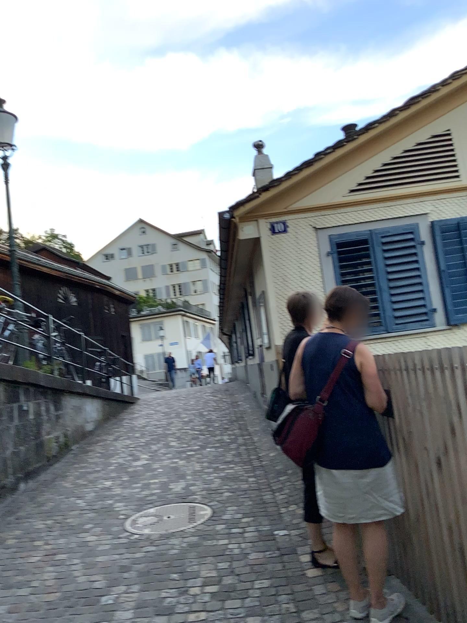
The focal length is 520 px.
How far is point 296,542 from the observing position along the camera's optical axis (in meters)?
3.49

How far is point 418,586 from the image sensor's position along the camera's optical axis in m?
2.44

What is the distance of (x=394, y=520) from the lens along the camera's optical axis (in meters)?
2.63

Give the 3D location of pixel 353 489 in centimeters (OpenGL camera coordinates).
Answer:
(57, -87, -245)

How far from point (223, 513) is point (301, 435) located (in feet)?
6.71

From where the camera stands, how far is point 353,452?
247 cm

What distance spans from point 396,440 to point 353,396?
0.93ft

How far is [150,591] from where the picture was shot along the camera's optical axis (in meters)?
2.98

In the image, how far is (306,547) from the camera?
3.36 meters

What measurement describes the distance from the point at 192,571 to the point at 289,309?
172 centimetres

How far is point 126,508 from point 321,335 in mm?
2813

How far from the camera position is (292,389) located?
268cm

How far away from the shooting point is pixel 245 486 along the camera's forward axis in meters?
4.89

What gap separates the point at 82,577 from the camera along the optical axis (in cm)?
326

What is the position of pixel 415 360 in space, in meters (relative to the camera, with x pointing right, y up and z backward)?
(0.78, -0.24, -2.20)

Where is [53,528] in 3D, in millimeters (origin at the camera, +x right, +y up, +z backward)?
(-1432, -1787, -4141)
